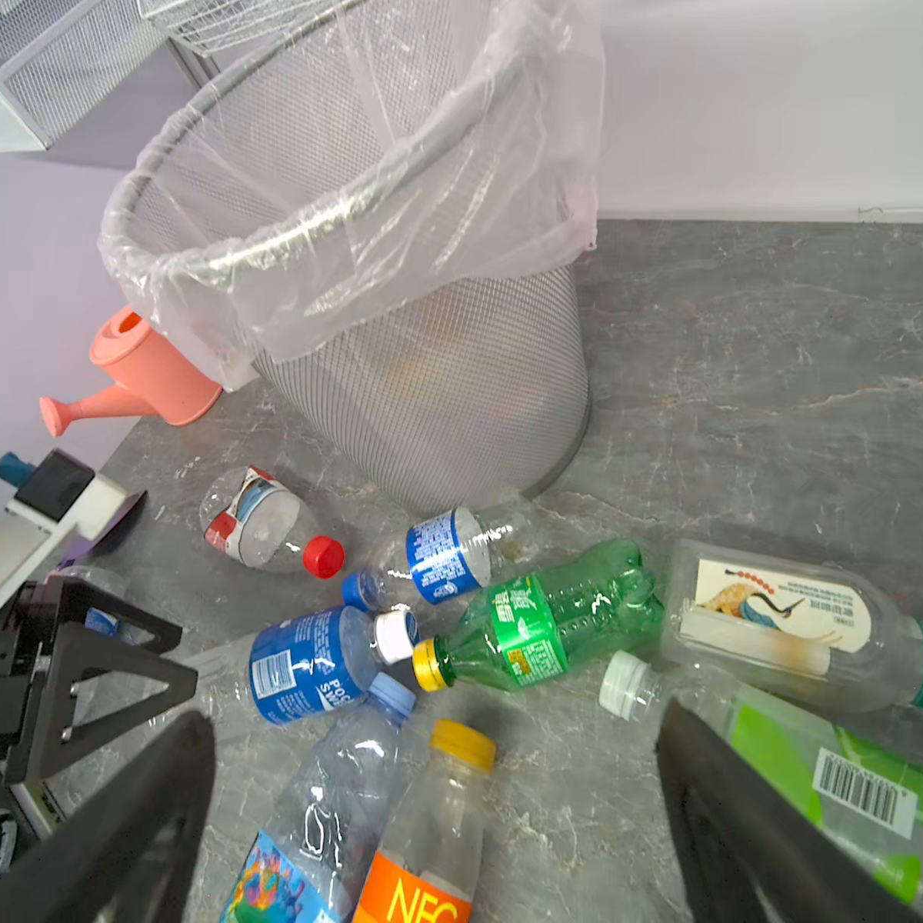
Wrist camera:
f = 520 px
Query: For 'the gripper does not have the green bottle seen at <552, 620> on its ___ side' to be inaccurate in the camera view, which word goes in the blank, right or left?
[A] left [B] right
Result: [B] right
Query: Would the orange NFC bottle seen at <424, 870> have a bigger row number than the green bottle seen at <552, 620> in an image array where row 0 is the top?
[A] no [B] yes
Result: [B] yes
